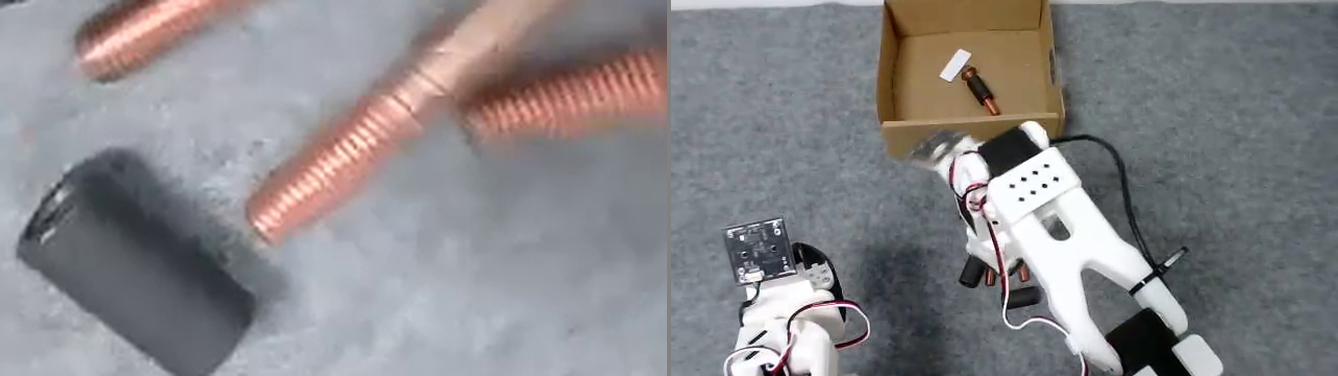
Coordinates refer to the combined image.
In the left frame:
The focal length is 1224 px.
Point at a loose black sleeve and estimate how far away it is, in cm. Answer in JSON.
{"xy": [146, 266], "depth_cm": 17.9}
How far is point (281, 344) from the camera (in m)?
0.203
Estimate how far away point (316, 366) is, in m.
0.205
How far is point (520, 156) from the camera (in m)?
0.183
